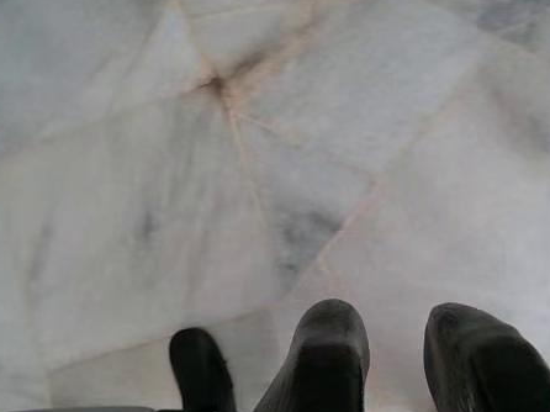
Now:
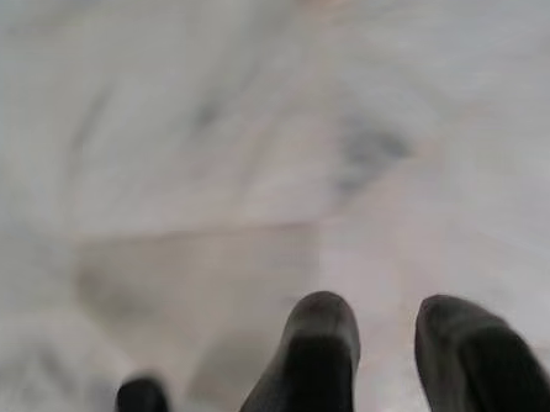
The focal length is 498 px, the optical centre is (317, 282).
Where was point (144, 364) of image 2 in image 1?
out of view
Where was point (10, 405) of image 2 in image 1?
out of view
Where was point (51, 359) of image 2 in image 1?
out of view
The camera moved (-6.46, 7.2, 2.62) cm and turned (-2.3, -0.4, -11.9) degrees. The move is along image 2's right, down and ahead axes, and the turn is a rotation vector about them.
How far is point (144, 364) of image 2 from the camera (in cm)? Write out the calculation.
Match in image 1: out of view, so can't triangulate
Depth ≈ 70.3 cm
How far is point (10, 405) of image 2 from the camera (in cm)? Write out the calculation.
Match in image 1: out of view, so can't triangulate
Depth ≈ 74.9 cm
